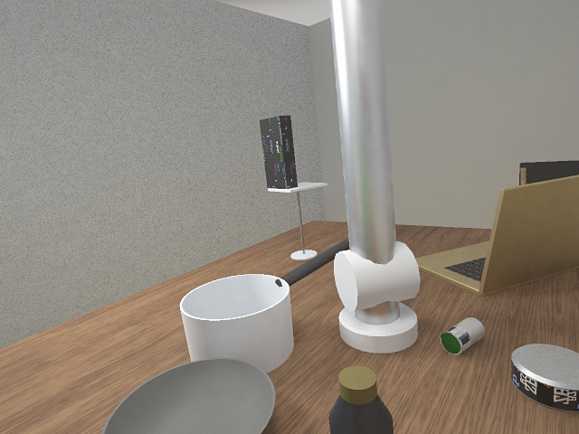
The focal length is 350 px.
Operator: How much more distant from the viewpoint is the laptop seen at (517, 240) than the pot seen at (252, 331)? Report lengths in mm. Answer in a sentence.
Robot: The laptop seen at (517, 240) is farther by 153 mm.
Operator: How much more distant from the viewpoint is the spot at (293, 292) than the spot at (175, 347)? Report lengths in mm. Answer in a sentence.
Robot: The spot at (293, 292) is farther by 175 mm.
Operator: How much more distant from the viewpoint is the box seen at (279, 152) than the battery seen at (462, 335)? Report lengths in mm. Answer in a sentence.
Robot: The box seen at (279, 152) is farther by 424 mm.
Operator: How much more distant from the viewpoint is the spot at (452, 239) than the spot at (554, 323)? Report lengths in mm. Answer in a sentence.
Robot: The spot at (452, 239) is farther by 479 mm.
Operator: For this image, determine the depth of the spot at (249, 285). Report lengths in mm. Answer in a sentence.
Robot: I'd estimate 638 mm.
